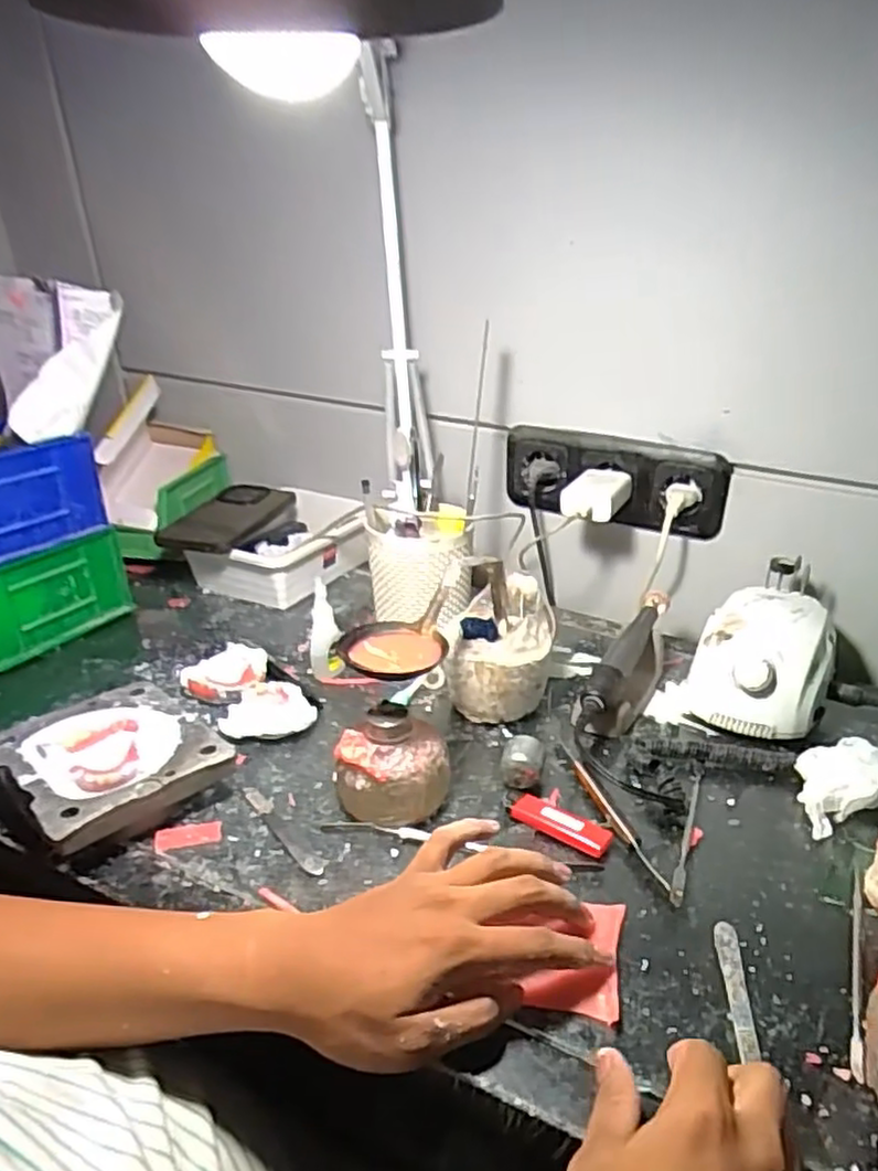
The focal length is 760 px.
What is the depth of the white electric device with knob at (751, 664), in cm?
64.1
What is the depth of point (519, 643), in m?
0.579
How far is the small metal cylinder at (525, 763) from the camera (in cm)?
55.0
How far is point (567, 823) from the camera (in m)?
0.509
